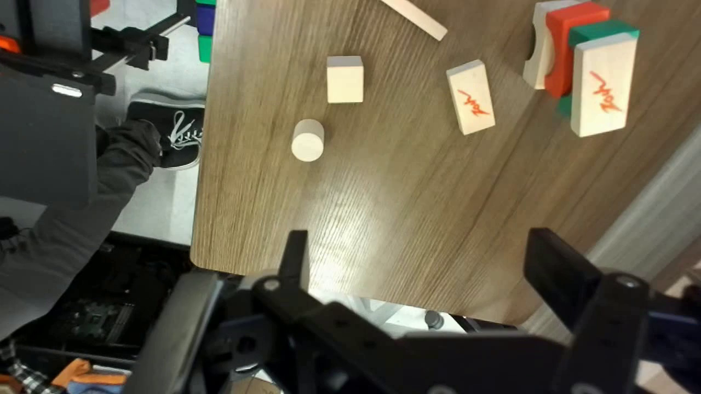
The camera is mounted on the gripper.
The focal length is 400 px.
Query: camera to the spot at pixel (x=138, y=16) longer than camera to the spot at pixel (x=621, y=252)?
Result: Yes.
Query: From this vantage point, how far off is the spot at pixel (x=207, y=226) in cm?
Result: 45.1 cm.
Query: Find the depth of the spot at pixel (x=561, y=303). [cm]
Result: 13.6 cm.
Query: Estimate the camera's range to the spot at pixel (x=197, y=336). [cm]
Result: 9.1 cm.
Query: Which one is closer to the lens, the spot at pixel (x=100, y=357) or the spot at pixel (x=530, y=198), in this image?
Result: The spot at pixel (x=530, y=198).
